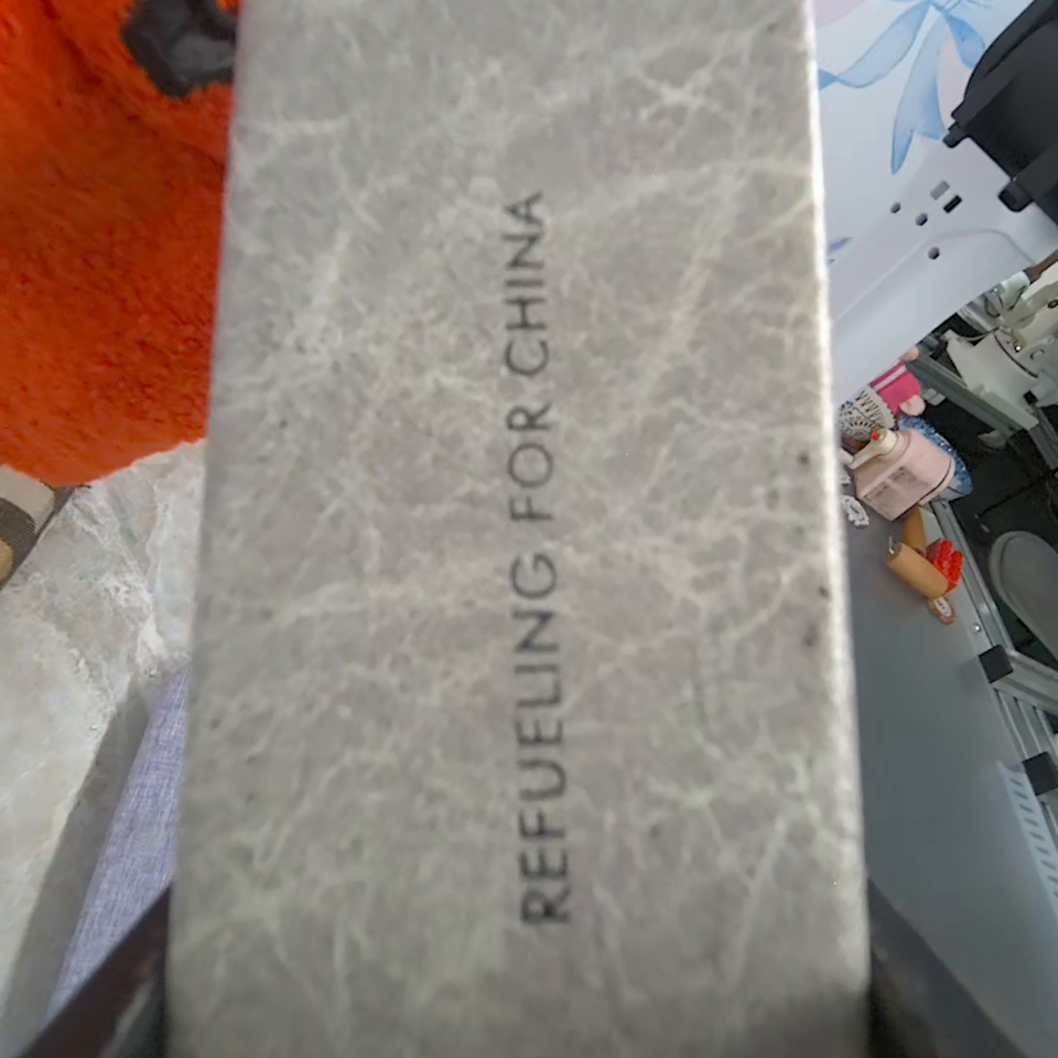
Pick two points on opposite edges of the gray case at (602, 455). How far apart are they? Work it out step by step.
True size ~ 6.1 cm
Endpoints: (209, 455), (831, 455)
Size in the image = 831 - 209 = 622 px
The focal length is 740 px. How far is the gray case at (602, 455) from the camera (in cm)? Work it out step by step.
Distance from the camera = focal length * true size / size in the image = 740 * 6.1 / 622 = 7.3 cm
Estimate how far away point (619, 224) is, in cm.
7.7
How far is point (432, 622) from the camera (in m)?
0.07
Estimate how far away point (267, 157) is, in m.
0.08
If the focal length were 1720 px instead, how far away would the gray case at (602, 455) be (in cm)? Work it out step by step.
Distance from the camera = focal length * true size / size in the image = 1720 * 6.1 / 622 = 16.9 cm
